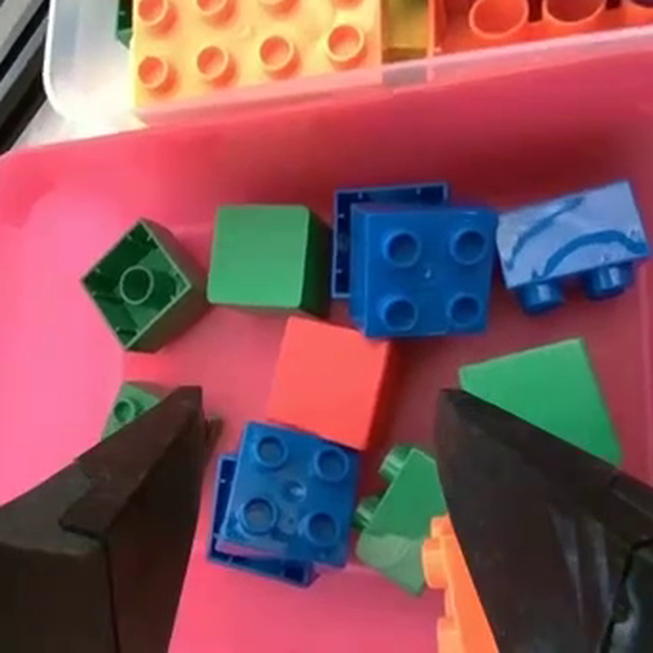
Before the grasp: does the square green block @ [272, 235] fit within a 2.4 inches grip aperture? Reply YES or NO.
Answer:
YES
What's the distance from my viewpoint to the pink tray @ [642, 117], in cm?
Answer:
13.0
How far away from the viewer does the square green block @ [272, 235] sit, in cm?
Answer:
17.8
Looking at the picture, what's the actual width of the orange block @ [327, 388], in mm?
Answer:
30
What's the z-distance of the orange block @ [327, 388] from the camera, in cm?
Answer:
16.6
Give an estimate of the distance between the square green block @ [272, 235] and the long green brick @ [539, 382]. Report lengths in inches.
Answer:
3.1
